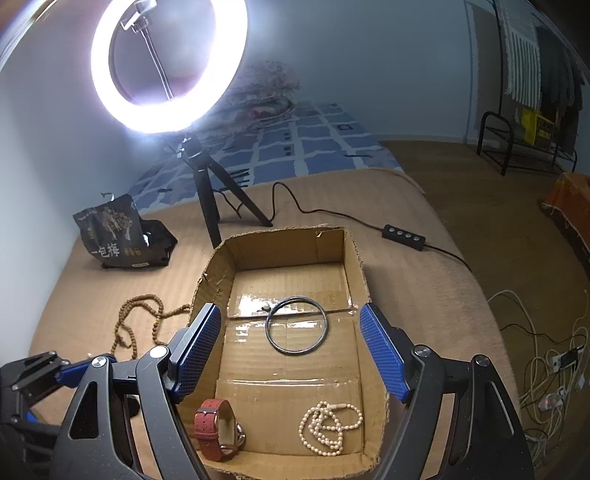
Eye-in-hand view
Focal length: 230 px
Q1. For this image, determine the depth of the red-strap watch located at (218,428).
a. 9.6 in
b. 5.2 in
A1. b. 5.2 in

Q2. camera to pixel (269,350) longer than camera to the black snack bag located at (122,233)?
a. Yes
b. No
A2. b. No

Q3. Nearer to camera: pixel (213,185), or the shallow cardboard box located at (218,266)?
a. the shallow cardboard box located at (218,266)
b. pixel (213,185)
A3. a. the shallow cardboard box located at (218,266)

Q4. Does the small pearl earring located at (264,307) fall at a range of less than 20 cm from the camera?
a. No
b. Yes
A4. a. No

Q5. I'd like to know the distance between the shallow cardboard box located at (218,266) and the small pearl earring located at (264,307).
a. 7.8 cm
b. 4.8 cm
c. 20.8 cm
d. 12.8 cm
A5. a. 7.8 cm

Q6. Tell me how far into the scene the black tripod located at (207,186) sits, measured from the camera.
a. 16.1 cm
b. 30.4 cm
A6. b. 30.4 cm

